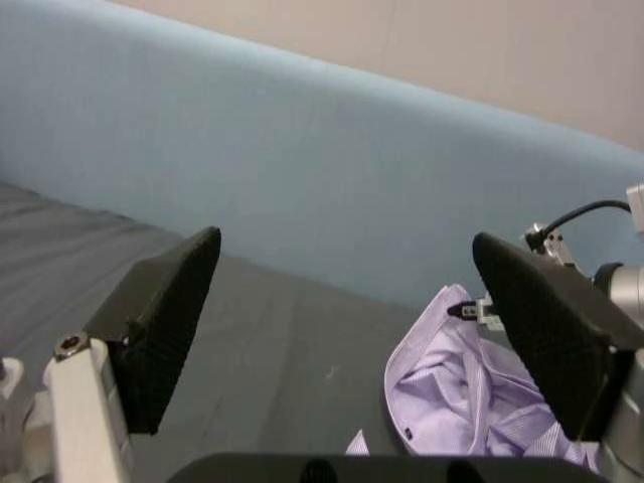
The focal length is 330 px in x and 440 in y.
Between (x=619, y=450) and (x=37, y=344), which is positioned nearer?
(x=619, y=450)

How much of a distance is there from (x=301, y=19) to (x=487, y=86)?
1.524ft

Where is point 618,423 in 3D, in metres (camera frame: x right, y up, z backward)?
(0.071, -0.032, -0.077)

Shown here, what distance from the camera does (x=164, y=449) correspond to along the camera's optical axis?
34.2 cm

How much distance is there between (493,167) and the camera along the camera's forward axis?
704 mm

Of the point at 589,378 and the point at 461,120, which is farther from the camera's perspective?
the point at 461,120

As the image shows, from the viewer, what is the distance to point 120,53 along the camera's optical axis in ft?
2.39

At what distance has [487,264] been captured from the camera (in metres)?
0.12

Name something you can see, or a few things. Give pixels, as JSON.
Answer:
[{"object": "black cable", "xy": [583, 210]}]

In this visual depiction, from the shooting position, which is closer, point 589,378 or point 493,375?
point 589,378

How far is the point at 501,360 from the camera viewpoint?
17.94 inches

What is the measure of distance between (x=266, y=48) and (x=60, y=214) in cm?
51.7

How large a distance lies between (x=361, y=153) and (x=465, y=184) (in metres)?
0.23

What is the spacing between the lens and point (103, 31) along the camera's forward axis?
72.2cm

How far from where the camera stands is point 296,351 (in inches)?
20.88

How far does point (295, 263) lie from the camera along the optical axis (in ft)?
2.65

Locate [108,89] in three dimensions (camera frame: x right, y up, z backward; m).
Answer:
(-0.490, 0.269, -0.751)

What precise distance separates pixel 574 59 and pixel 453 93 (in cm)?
26.9
